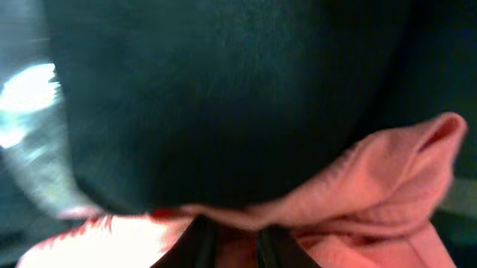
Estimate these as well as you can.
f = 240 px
Prompt: Would you say the pink garment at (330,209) is less than 0.08 metres from the gripper's fingertips?
A: No
B: Yes
Response: B

